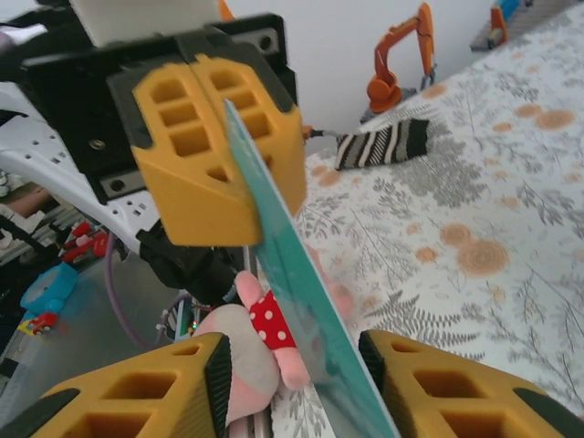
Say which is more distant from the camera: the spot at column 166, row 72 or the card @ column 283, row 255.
The spot at column 166, row 72.
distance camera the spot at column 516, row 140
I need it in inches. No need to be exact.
Approximately 18 in.
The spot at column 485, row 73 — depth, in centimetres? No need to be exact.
Approximately 58 cm.
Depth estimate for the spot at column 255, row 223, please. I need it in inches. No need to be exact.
Approximately 4 in.
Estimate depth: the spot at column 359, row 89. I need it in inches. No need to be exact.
Approximately 28 in.
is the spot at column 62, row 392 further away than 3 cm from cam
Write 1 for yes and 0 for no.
1
